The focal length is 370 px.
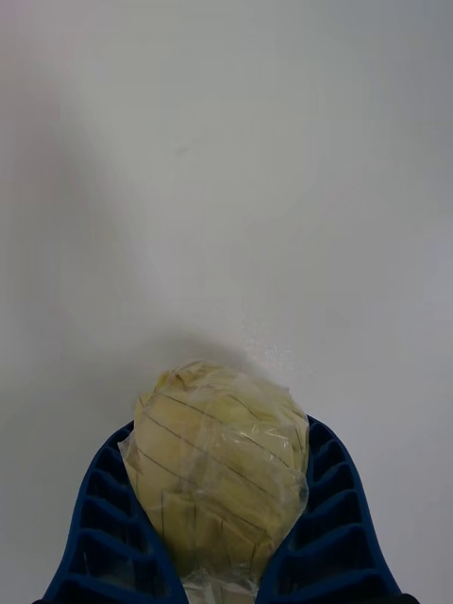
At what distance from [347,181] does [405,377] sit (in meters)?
0.092

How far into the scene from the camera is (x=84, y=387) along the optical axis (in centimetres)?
14.2

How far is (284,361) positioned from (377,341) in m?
0.044

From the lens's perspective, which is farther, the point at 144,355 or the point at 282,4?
the point at 282,4

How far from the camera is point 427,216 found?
17.5 cm

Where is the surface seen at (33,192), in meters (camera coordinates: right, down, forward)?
(-0.076, -0.044, 0.147)

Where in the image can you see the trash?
(222, 477)

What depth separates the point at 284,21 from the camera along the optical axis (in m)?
0.175

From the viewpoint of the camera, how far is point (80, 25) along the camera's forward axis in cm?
15.7

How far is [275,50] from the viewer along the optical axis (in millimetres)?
172

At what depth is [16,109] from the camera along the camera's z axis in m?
0.149

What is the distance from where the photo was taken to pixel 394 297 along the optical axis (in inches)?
6.61

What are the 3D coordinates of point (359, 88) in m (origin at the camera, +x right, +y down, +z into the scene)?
(0.065, -0.104, 0.178)

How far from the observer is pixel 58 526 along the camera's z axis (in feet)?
0.446

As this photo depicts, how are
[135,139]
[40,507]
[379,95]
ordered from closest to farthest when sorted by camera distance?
[40,507] < [135,139] < [379,95]

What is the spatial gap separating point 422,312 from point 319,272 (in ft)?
0.173

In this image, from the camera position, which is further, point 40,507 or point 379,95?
point 379,95

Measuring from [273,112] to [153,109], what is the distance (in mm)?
54
